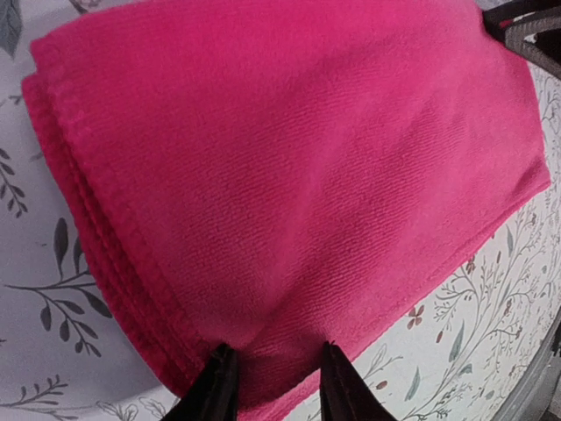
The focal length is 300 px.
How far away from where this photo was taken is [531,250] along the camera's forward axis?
0.22 metres

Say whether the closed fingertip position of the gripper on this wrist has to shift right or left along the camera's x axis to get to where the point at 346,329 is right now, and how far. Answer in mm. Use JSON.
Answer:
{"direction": "right", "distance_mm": 25}

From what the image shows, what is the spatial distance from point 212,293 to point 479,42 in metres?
0.20

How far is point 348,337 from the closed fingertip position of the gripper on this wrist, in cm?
2.9

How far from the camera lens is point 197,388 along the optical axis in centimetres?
6.5

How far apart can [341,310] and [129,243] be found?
7.2 cm

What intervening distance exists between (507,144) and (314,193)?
153 millimetres

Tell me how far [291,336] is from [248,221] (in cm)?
4.1

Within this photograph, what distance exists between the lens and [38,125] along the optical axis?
62 mm

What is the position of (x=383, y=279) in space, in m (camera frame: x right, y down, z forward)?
(0.040, 0.028, 0.107)

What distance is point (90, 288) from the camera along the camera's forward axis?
0.262ft

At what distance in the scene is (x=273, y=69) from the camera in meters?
0.09

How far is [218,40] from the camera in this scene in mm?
78

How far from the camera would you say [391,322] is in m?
0.12

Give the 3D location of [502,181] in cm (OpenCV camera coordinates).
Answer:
(13.9, -1.5, 14.8)

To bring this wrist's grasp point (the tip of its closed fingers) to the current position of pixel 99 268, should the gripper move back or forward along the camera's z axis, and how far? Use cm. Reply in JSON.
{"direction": "back", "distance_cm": 1.9}

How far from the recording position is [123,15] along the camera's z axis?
0.06 m

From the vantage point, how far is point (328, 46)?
0.09 meters

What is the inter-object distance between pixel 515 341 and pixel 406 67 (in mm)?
308

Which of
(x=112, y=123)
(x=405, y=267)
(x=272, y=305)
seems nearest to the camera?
(x=112, y=123)

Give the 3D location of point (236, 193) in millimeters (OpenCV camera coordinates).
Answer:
(-12, -4, 84)

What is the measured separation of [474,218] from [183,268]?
14.4 cm

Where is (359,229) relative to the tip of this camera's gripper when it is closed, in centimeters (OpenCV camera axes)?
(2.8, -4.4, 0.6)

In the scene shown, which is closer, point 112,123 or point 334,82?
point 112,123

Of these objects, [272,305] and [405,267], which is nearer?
[272,305]

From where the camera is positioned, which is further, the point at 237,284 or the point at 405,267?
the point at 405,267

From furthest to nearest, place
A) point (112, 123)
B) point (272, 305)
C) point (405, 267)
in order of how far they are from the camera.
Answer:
point (405, 267) → point (272, 305) → point (112, 123)
